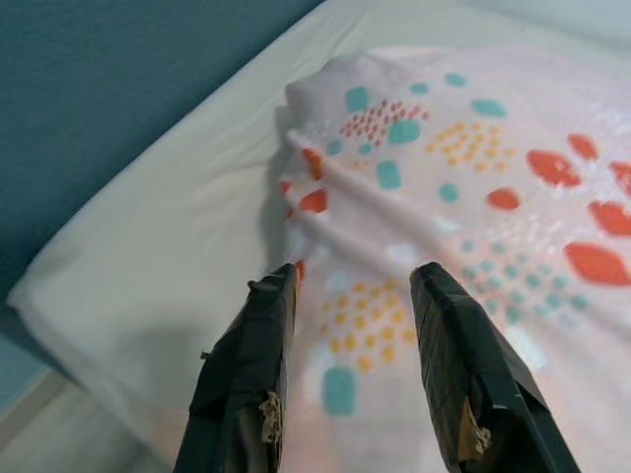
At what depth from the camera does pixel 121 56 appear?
45.6cm

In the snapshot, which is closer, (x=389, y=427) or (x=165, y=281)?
(x=389, y=427)

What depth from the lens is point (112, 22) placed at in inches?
16.92

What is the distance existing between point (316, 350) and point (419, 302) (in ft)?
0.492

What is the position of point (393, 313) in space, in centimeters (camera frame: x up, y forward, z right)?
(-4.7, 23.0, 4.5)

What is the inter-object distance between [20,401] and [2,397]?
0.167 feet

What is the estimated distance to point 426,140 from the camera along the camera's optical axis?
0.999ft

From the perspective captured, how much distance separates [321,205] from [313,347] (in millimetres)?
112

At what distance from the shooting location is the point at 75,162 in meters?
0.458

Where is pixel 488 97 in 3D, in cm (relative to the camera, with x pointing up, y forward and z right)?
(11.1, 32.7, 14.1)

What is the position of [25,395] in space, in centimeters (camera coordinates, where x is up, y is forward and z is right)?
(-30.6, 74.4, -54.4)

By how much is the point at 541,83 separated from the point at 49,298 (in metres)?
0.495

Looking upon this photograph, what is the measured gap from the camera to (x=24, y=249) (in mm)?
447

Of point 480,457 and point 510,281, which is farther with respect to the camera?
point 510,281

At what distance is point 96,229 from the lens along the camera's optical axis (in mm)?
436

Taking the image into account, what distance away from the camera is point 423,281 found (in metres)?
0.099

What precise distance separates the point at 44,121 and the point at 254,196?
22.8cm

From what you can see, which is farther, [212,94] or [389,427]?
[212,94]

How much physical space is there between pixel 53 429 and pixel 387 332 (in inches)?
34.58

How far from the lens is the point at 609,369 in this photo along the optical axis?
0.198 metres

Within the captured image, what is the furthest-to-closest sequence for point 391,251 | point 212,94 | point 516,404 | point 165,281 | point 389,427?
point 212,94
point 165,281
point 391,251
point 389,427
point 516,404

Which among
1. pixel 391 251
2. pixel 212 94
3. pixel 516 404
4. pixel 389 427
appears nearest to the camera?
pixel 516 404

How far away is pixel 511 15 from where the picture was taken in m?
0.797
